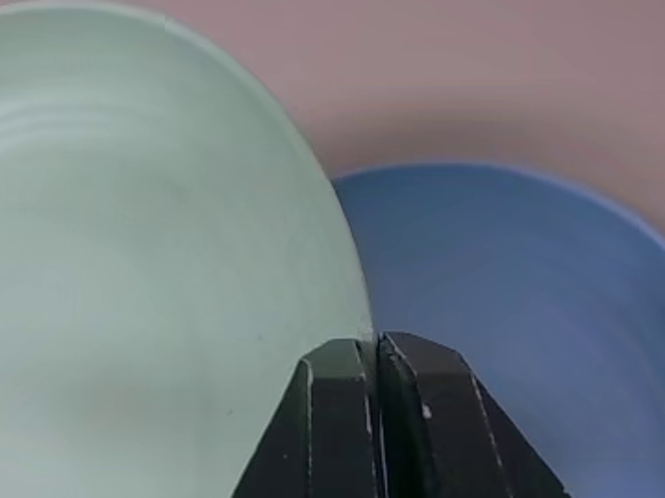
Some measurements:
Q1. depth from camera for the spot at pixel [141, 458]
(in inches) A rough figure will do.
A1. 5 in

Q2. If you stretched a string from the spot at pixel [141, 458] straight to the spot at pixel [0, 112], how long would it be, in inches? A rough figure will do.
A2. 4 in

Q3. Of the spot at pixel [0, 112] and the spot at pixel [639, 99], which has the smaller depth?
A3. the spot at pixel [0, 112]

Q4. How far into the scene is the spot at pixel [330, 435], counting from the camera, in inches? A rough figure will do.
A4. 3 in

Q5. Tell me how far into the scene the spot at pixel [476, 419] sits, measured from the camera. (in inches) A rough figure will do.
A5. 3 in

